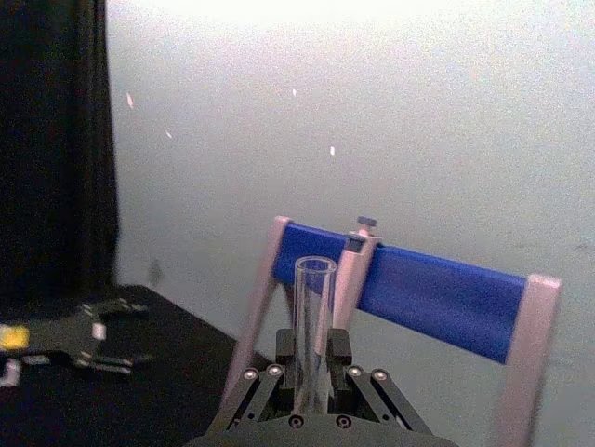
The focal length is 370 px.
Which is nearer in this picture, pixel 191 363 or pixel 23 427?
pixel 23 427

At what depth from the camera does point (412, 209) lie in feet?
1.50

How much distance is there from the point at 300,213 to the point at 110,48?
0.76 m

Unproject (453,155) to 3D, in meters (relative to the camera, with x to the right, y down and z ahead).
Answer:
(0.181, -0.078, 0.417)

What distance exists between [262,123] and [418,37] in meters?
0.28

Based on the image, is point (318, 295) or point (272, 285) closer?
point (318, 295)

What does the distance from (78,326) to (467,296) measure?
406 mm

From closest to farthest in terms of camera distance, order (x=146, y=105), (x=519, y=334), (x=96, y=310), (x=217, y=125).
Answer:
(x=519, y=334) → (x=96, y=310) → (x=217, y=125) → (x=146, y=105)

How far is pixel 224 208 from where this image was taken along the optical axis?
0.70 m

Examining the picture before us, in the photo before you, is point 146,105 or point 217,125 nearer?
point 217,125

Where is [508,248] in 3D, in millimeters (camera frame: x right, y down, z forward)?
(228, 26, 389)

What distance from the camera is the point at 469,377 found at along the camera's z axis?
423 mm

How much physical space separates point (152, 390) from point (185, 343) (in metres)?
0.14

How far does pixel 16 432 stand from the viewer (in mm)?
443

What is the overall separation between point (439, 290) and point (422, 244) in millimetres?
139

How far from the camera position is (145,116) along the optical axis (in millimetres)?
860

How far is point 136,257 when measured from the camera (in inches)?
37.91

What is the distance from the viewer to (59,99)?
92.5cm

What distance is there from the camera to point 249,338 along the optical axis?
1.477 feet

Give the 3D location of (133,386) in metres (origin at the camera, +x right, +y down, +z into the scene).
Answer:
(-0.242, 0.242, 0.543)

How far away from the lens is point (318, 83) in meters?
0.53

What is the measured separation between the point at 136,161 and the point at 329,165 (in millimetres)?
593

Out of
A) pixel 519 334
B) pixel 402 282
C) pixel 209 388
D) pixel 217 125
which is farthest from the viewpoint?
pixel 217 125
